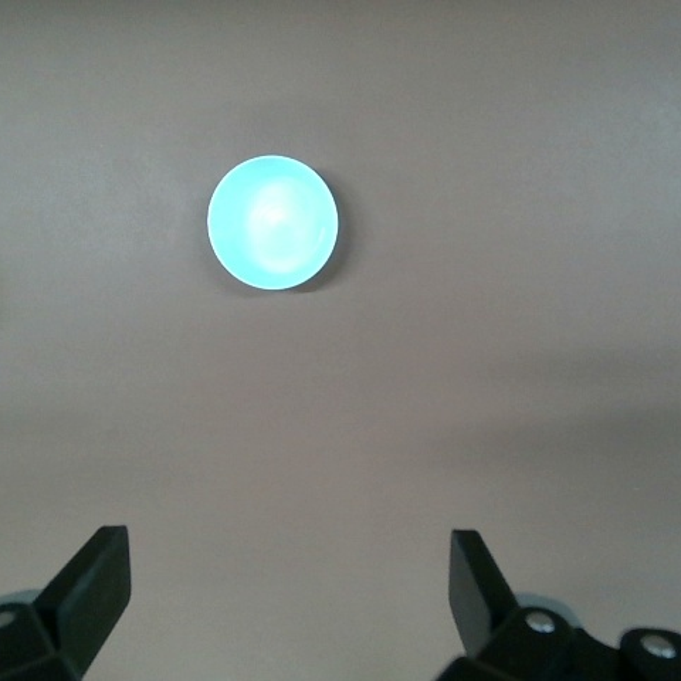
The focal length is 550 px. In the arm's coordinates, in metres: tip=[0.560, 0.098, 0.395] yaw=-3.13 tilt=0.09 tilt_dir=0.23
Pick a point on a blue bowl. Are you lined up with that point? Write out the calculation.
Blue bowl: at (273, 224)
Going straight down, the gripper lands at: (351, 348)
Offset right in the picture: about -0.076 m
Offset up in the picture: about 0.124 m
Picture right, in the arm's axes = (cos(yaw), sin(yaw)) = (cos(-3.13), sin(-3.13)) = (-1.000, -0.012)
Picture up, in the arm's axes = (-sin(yaw), cos(yaw)) = (0.012, -1.000)
Move = offset right * picture right + offset up * picture up = -0.076 * (-1.000, -0.012) + 0.124 * (0.012, -1.000) = (0.077, -0.123) m
New position = tip + move = (0.560, 0.098) + (0.077, -0.123) = (0.637, -0.025) m
Length of the move = sqrt(0.077^2 + (-0.123)^2) = 0.145 m
Lined up (within 0.02 m)? 0.145 >= 0.02, so no
